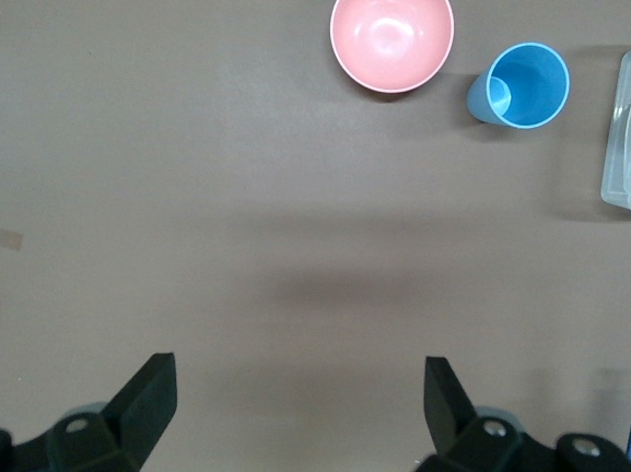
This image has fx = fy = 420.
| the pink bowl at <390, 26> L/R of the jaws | right |
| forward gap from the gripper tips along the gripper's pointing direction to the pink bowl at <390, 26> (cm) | 36.4 |
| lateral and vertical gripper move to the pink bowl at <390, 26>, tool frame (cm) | 8.4 right, 23.8 up |
